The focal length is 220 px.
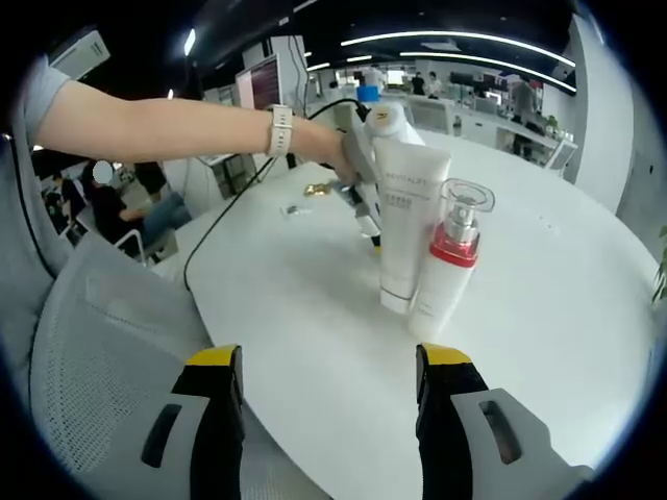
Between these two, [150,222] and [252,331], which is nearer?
[252,331]

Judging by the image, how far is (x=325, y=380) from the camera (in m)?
0.197

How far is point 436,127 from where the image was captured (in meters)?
1.598

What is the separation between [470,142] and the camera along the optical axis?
794 mm

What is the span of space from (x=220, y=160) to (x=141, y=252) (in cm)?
108.7

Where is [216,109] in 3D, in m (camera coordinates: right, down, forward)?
(-0.119, -0.149, 0.175)

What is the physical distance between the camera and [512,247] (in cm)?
29.1

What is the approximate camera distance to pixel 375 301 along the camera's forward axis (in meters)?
0.264

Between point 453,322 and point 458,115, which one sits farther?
point 458,115

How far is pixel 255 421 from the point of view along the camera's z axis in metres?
0.167

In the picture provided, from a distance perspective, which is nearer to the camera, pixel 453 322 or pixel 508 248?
pixel 453 322

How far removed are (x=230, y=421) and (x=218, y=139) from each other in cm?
23.6

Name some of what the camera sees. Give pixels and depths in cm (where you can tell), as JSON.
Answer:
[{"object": "white wristband", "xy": [276, 130], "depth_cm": 20.7}, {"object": "tube", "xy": [406, 224], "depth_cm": 17.1}, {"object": "grey mesh chair", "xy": [104, 385]}]

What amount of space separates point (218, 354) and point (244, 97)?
0.875m

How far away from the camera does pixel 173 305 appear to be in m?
0.260

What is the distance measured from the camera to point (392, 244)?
0.192 metres

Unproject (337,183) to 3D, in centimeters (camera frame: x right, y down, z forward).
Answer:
(1.7, -16.5, 52.5)

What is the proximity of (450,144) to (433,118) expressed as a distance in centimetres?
118.8
